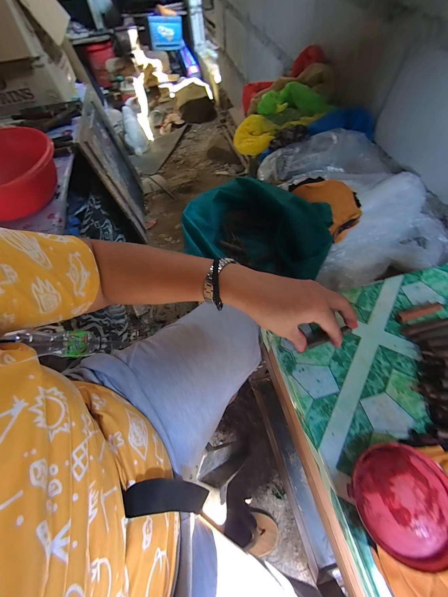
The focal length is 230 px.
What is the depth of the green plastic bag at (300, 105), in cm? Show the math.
Endpoints: (257, 113), (324, 97)
Physical size: about 21.4 cm
Size in the image = sqrt((324 - 257)^2 + (113 - 97)^2) = 69 px
Depth = focal length * physical size / size in the image = 230 * 21.4 / 69 = 71.3 cm
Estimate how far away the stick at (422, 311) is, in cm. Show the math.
Endpoints: (396, 319), (442, 304)
Physical size: about 6.7 cm
Size in the image = sqrt((442 - 396)^2 + (319 - 304)^2) = 48 px
Depth = focal length * physical size / size in the image = 230 * 6.7 / 48 = 32.1 cm
